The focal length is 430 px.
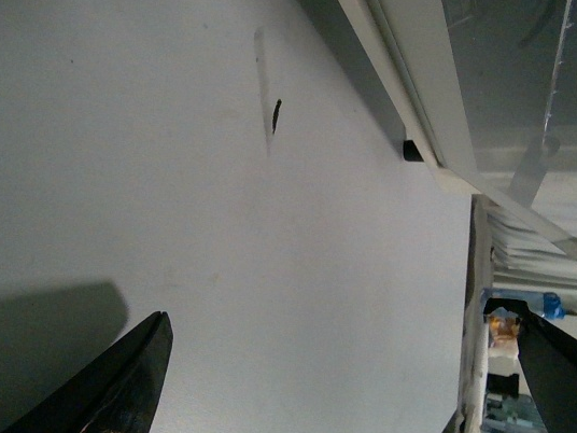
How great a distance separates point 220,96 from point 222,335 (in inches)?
3.10

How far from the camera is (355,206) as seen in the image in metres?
0.265

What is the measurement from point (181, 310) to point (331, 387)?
146 millimetres

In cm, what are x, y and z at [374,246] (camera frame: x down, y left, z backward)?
(2.1, -6.1, -30.4)

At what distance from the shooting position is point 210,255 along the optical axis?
13.7 cm

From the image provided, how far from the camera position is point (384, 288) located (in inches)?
13.07

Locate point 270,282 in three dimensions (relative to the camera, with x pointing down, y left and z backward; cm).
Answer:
(2.7, 0.7, -17.3)

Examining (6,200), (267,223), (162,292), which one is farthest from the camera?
(267,223)

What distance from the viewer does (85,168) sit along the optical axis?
9.7 cm

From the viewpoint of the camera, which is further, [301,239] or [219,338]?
[301,239]

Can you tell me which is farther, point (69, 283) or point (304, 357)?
point (304, 357)

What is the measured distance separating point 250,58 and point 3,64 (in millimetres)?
86

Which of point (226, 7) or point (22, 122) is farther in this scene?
point (226, 7)

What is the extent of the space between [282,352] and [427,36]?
139 mm

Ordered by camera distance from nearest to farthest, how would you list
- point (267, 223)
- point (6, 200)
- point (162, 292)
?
1. point (6, 200)
2. point (162, 292)
3. point (267, 223)

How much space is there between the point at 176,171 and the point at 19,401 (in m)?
0.065

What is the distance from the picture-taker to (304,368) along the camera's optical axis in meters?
0.207

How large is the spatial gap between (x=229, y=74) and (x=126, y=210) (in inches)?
2.42

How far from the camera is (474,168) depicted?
0.281 meters

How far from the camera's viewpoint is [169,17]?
0.117m

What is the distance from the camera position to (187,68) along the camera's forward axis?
0.409 feet

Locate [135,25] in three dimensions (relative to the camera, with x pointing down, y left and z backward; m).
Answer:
(-0.047, 0.038, -0.107)

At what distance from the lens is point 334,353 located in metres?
0.244
